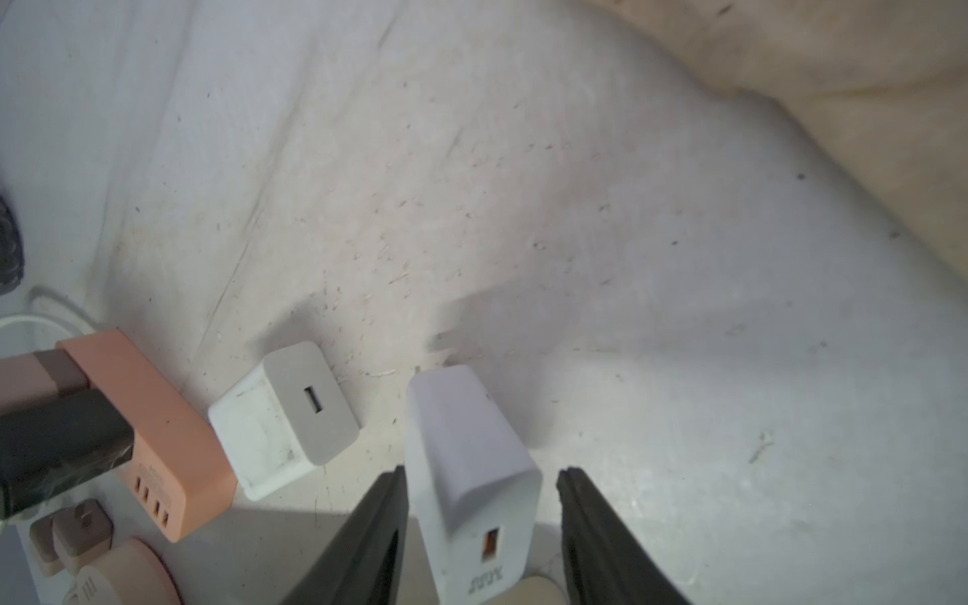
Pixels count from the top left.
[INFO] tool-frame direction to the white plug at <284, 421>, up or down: down
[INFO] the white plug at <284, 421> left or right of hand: left
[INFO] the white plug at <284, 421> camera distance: 15.3 cm
